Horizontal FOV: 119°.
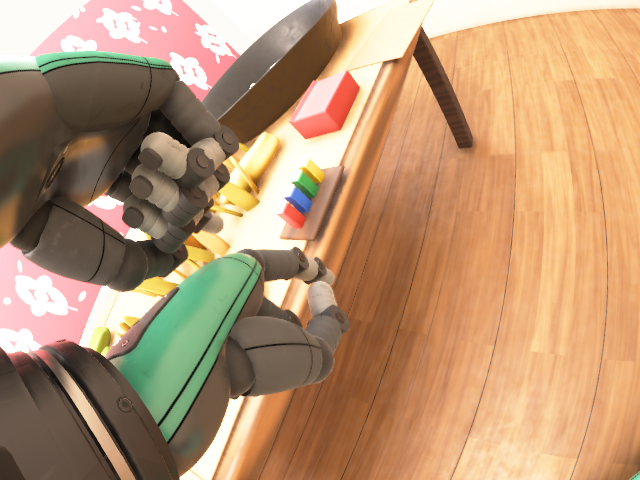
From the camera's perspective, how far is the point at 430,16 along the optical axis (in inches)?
70.50

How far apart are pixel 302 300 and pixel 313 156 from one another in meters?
0.289

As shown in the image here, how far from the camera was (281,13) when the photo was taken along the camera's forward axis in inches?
86.29

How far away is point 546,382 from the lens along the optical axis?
2.176 ft

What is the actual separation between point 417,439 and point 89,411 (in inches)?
40.98

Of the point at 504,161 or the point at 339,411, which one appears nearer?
the point at 339,411

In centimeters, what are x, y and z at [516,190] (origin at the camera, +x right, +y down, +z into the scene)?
(76.3, -19.2, 102.3)

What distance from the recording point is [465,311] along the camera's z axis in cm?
94.6

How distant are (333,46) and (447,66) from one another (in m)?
1.279

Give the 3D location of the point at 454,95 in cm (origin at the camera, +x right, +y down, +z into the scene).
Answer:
(55.0, -59.1, 108.8)

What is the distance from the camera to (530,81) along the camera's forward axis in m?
1.195

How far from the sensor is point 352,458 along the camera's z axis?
35.19 inches

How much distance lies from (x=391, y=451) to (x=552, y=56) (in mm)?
2049

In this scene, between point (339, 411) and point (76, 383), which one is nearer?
point (76, 383)

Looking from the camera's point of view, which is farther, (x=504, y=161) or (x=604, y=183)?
(x=504, y=161)

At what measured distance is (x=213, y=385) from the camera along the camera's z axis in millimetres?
75

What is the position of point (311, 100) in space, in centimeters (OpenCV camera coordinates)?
(-1.8, -28.8, 59.4)

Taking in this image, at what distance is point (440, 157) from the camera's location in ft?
4.417

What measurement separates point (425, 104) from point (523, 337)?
1364 millimetres

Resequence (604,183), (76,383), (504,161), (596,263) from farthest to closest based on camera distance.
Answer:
1. (504,161)
2. (604,183)
3. (596,263)
4. (76,383)

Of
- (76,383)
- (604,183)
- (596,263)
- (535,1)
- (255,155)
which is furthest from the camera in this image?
(535,1)

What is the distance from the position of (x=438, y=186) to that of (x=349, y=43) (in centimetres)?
72.8

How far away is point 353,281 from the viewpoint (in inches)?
51.50
